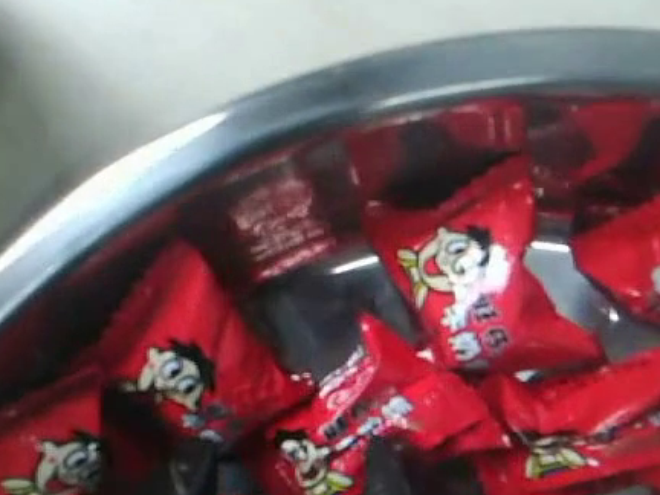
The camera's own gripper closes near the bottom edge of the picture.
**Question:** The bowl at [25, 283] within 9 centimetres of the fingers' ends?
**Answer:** yes

